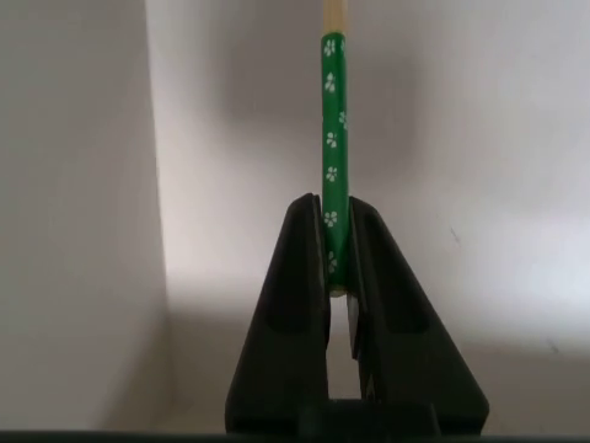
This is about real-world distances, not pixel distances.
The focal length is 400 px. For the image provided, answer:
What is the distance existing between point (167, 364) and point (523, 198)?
0.215 meters

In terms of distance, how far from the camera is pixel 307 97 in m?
0.203

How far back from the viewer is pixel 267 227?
22.5 cm

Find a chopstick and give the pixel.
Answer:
(332, 111)

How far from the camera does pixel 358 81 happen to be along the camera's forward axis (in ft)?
0.635

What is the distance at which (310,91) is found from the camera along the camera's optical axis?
20.2cm

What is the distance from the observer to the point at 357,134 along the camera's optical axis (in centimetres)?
20.0

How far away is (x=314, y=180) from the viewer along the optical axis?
213 millimetres

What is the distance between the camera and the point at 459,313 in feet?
0.690

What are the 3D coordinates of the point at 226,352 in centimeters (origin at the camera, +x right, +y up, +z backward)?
(-4.2, -8.1, -24.7)

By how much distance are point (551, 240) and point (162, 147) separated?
0.682 feet

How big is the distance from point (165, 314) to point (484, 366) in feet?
0.601

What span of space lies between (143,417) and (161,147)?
148 millimetres

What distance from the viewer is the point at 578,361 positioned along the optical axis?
8.06 inches

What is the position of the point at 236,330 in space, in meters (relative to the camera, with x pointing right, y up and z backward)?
(-0.035, -0.065, -0.242)
